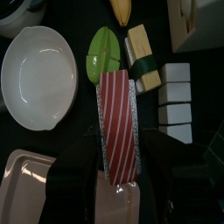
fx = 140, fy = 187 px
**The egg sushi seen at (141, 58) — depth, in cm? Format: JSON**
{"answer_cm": 21.2}

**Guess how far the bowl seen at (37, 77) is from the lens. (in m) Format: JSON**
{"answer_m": 0.221}

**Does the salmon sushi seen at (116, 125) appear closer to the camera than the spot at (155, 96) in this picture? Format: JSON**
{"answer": true}

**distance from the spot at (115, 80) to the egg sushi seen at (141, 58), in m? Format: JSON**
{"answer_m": 0.114}

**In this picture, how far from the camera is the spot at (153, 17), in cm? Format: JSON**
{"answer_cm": 25.6}

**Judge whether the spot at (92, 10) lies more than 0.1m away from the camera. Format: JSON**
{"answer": true}

